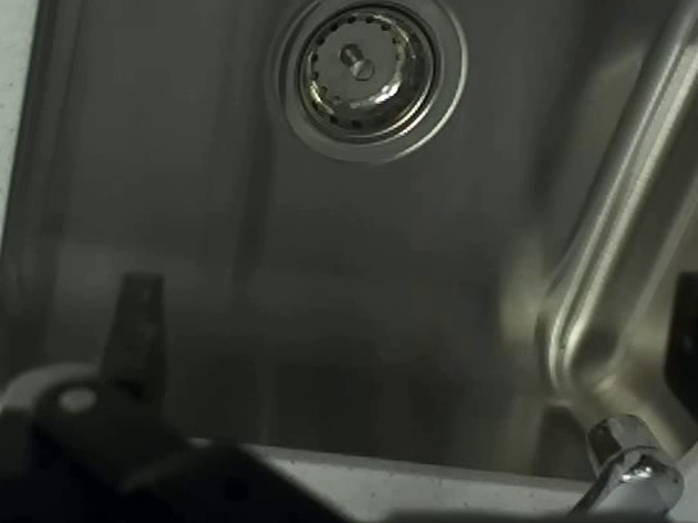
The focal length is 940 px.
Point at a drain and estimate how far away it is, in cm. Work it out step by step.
Pixel: (372, 62)
Endpoints: (274, 71), (464, 71)
Apparent size = 464 - 274 = 190 px
True size ≈ 11.4 cm
Depth = focal length × true size / apparent size = 940 × 11.4 / 190 = 56.4 cm
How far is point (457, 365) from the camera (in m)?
0.617
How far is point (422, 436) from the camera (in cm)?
54.4
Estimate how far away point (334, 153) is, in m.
0.574
